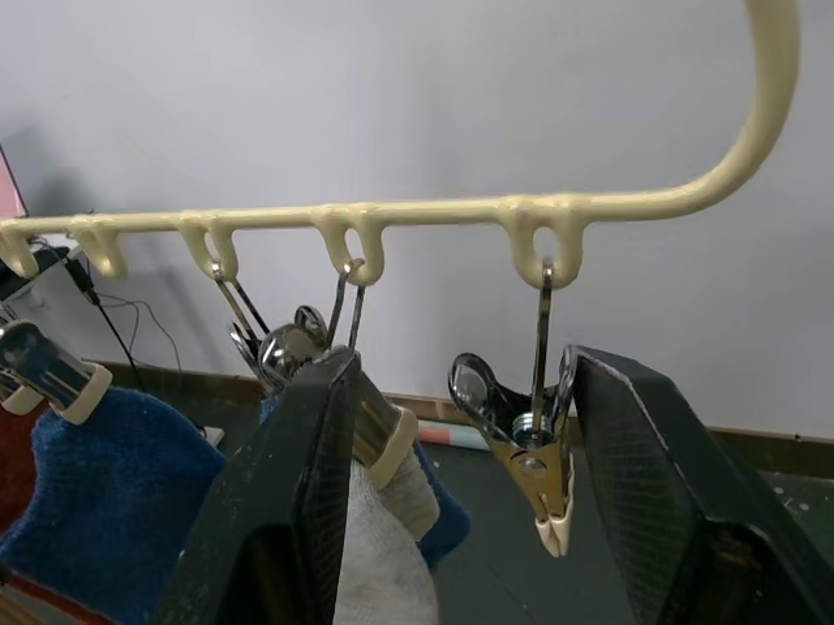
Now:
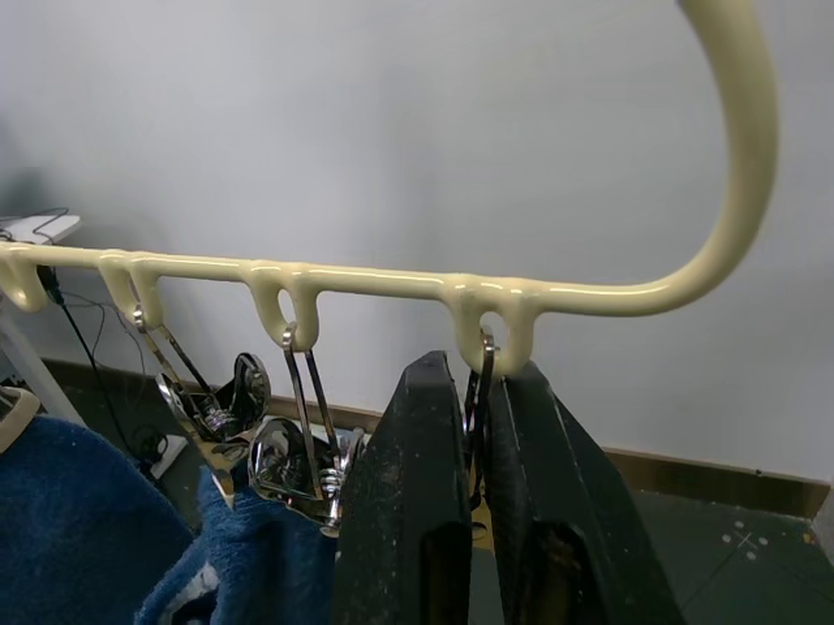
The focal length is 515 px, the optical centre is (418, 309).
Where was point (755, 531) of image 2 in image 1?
[795, 497]
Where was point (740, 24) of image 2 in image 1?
out of view
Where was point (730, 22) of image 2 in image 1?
out of view
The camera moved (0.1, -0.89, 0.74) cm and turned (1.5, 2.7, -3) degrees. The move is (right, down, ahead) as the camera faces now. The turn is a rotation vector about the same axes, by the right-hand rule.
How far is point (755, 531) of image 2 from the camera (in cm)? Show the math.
Match in image 1: (795, 497)
Lens distortion: small
Corrected for the turn = (795, 497) rotated by (-1.5, -2.7, 3) degrees = (752, 525)
Disparity in y = 525 - 531 = -6 px, too small to triangulate
Estimated depth ~ 90.8 cm
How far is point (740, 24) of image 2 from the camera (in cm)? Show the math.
Match in image 1: out of view, so can't triangulate
Estimated depth ~ 6.4 cm
